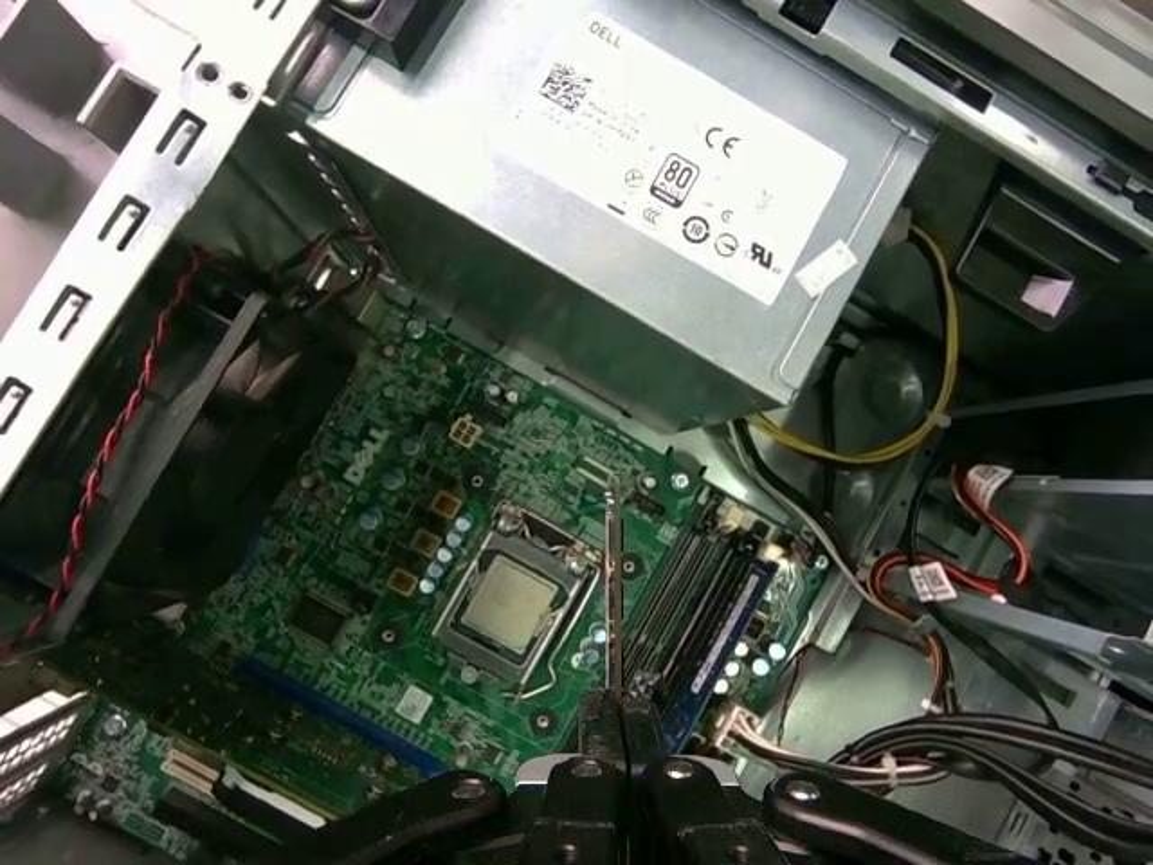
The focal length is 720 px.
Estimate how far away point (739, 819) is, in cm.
9.6
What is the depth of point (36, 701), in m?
0.242
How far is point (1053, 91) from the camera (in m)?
0.170
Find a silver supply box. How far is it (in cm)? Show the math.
Location: (606, 179)
Opposite edges: (424, 64), (845, 302)
Span in the image = √((845 − 424)² + (302 − 64)²) = 484 px
Physical span ≈ 11.7 cm
Depth = focal length × physical span / span in the image = 720 × 11.7 / 484 = 17.4 cm
